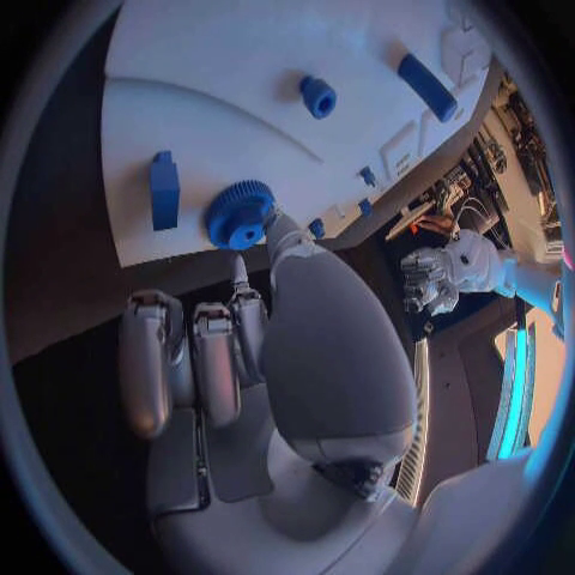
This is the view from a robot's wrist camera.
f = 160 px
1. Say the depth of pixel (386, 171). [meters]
0.186 meters
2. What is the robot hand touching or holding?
A blue gear
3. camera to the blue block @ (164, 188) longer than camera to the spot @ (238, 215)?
Nope
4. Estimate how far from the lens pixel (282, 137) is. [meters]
0.084 meters
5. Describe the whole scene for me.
A grey robotic hand reaches toward a white board that has several blue parts on it, including a gear and some pegs or blocks. Another robot hand is visible on the right, near a cluttered area with cables. A bright cyan light strip glows at the lower right.
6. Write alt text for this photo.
A robot hand reaches for a blue gear on a white board with other blue parts.
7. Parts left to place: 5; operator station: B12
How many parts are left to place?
5 parts
